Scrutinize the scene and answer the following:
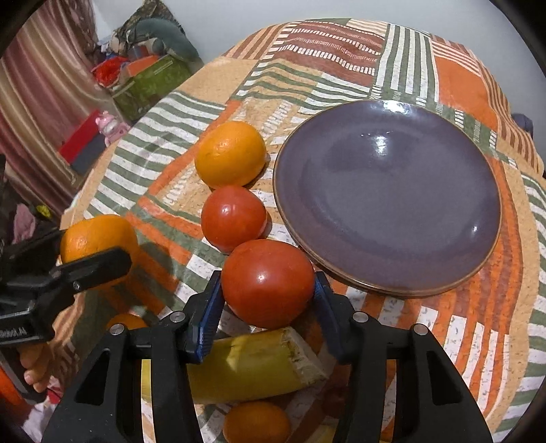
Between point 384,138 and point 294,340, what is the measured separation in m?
0.18

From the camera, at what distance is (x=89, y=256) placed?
85 mm

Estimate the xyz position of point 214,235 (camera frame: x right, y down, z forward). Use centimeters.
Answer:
(-3.5, 0.6, 13.6)

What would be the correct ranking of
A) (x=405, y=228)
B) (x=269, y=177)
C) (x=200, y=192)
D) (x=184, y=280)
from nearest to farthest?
1. (x=405, y=228)
2. (x=184, y=280)
3. (x=269, y=177)
4. (x=200, y=192)

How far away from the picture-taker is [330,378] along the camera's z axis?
0.289ft

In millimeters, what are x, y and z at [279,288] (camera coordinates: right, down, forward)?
(5, 27, 88)

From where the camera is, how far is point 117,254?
0.10 meters

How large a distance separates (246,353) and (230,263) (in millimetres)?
46

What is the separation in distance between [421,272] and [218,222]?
0.13 meters

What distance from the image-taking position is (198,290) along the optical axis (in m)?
0.14

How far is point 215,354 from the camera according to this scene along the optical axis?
8.7cm

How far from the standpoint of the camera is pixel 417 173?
0.441 feet

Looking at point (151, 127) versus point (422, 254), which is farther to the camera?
point (151, 127)

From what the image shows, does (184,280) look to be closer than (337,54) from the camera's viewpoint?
Yes

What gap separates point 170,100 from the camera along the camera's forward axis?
0.27 meters

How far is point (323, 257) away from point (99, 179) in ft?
1.07

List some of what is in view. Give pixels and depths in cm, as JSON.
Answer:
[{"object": "purple plate", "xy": [389, 194], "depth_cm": 13.6}, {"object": "tomato", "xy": [268, 283], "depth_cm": 8.9}]

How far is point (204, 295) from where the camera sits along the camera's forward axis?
0.291 ft
